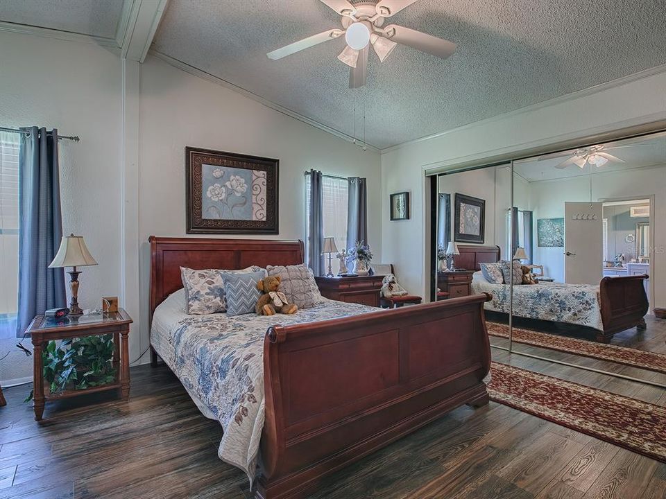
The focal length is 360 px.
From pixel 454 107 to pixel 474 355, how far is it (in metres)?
2.82

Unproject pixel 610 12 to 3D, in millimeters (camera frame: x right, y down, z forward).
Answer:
(1945, -1668, 2535)

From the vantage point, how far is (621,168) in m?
3.43

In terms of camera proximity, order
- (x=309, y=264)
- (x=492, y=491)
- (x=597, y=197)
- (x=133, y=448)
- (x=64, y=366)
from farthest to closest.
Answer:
(x=309, y=264) → (x=597, y=197) → (x=64, y=366) → (x=133, y=448) → (x=492, y=491)

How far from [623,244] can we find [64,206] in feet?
17.4

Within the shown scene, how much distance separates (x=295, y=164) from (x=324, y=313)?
2.36 meters

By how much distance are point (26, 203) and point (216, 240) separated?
1665 millimetres

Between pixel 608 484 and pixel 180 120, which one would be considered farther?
pixel 180 120

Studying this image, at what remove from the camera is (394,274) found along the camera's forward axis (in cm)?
558

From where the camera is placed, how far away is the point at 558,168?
383 centimetres

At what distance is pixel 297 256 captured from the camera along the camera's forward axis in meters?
4.64

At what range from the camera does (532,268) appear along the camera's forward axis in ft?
13.6

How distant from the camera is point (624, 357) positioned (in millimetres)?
3658

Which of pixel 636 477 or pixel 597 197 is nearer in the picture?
pixel 636 477

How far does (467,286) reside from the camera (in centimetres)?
477

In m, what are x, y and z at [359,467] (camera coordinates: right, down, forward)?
(0.15, 1.22, 2.02)

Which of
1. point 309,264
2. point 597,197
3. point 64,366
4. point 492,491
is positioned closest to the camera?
point 492,491

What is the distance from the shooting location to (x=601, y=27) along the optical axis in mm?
2674

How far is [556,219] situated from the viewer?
394cm

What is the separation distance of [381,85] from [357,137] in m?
1.44

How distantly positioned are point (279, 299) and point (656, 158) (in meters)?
3.60

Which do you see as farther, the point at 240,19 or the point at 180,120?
the point at 180,120

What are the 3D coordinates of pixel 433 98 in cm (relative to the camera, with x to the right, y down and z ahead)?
(112, -169, 402)
